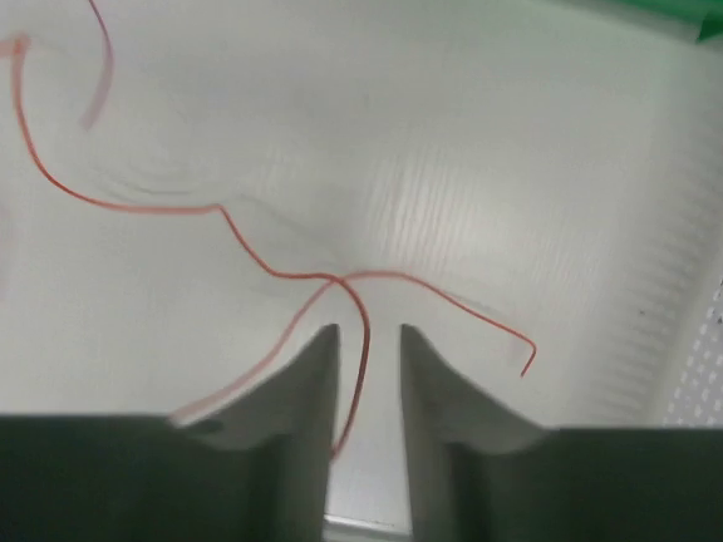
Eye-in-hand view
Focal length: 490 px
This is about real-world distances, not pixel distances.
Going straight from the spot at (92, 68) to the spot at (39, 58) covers 2.7 cm.
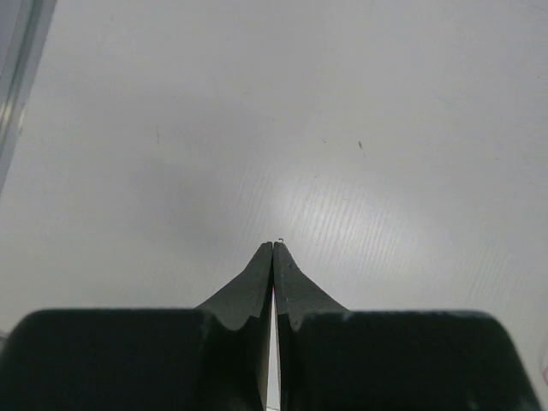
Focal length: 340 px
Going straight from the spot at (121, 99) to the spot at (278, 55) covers 14.5 cm.
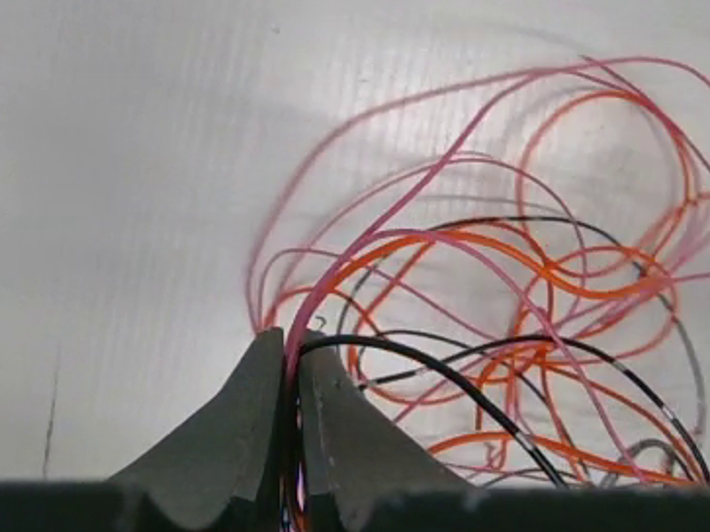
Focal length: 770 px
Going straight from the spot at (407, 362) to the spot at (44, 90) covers 16.4 cm.
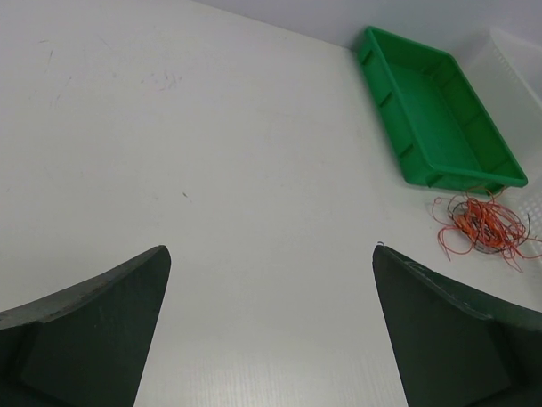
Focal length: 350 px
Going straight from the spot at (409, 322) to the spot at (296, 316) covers 28.9 cm.
